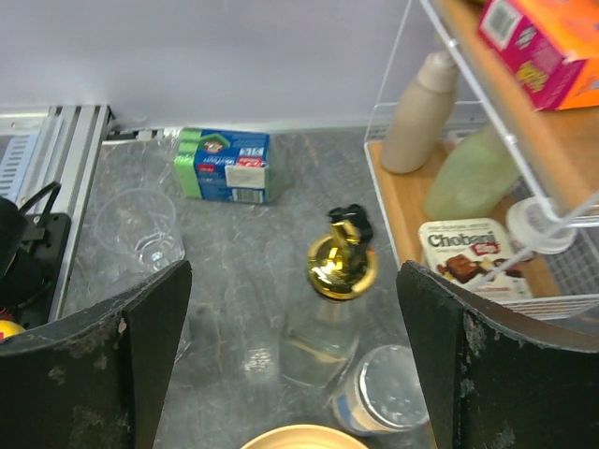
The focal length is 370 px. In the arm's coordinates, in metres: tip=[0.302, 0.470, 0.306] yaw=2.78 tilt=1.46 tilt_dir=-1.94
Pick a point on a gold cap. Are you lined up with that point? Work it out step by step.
Gold cap: pixel (342, 262)
Where the gripper would land if it went straight down: (272, 388)
Offset right in the image ≈ 0.024 m
Offset up in the image ≈ 0.012 m
Image right, in the arm's axes = (cos(yaw), sin(yaw)) = (cos(2.78), sin(2.78)) = (-0.935, 0.354)
Image up, in the arm's axes = (-sin(yaw), cos(yaw)) = (-0.354, -0.935)
Move = offset right * image right + offset up * image up = 0.024 * (-0.935, 0.354) + 0.012 * (-0.354, -0.935) = (-0.027, -0.003) m
New position = tip + move = (0.302, 0.470) + (-0.027, -0.003) = (0.275, 0.467) m
Distance to move = sqrt((-0.027)^2 + (-0.003)^2) = 0.027 m
Lined up (within 0.02 m)? 0.027 >= 0.02, so no
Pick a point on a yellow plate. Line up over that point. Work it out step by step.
Yellow plate: pixel (304, 435)
Where the gripper would land if it went straight down: (272, 388)
Offset right in the image ≈ 0.031 m
Offset up in the image ≈ -0.045 m
Image right, in the arm's axes = (cos(yaw), sin(yaw)) = (cos(2.78), sin(2.78)) = (-0.935, 0.354)
Image up, in the arm's axes = (-sin(yaw), cos(yaw)) = (-0.354, -0.935)
Move = offset right * image right + offset up * image up = 0.031 * (-0.935, 0.354) + (-0.045) * (-0.354, -0.935) = (-0.013, 0.053) m
New position = tip + move = (0.302, 0.470) + (-0.013, 0.053) = (0.289, 0.523) m
Distance to move = sqrt((-0.013)^2 + 0.053^2) = 0.055 m
Lined up before moving (within 0.02 m)? 0.055 >= 0.02, so no
